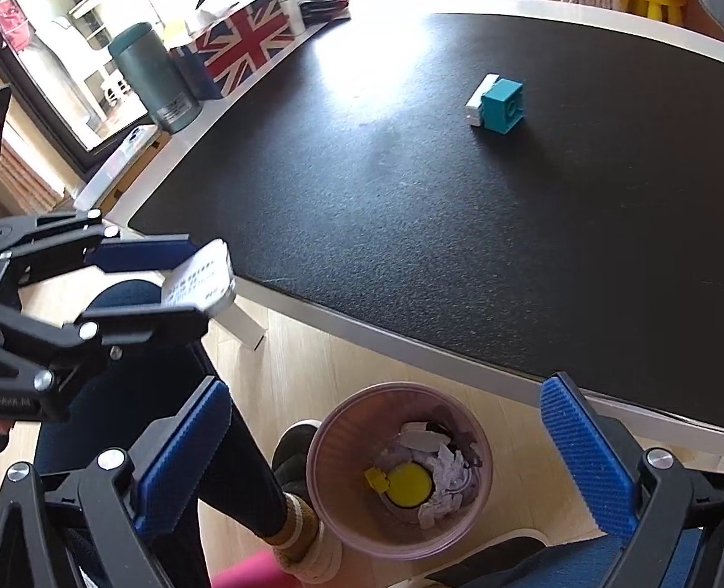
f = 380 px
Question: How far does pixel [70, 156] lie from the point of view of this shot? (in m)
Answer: 1.370 meters

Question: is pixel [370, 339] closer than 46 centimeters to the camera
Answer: Yes

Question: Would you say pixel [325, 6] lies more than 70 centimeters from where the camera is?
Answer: No

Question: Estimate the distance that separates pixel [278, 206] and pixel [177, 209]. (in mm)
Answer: 122 millimeters

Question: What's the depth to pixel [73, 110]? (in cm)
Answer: 173.3 centimeters

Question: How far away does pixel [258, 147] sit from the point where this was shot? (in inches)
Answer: 13.4 inches

